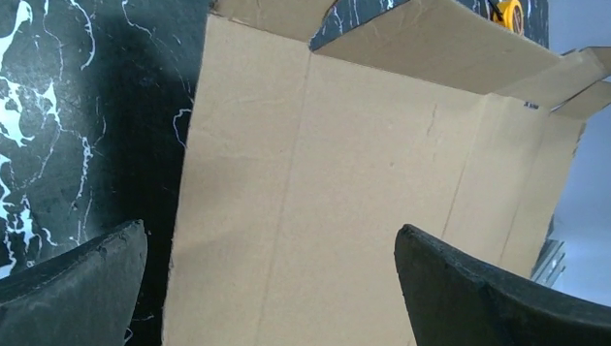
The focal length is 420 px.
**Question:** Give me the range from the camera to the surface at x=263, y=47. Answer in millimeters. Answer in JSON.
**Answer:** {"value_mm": 171}

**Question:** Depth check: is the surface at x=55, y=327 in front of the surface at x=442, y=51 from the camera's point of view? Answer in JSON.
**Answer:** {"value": true}

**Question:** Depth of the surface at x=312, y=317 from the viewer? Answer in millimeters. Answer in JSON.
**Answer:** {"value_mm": 259}

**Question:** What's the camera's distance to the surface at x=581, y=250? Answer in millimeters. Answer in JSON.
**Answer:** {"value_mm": 853}

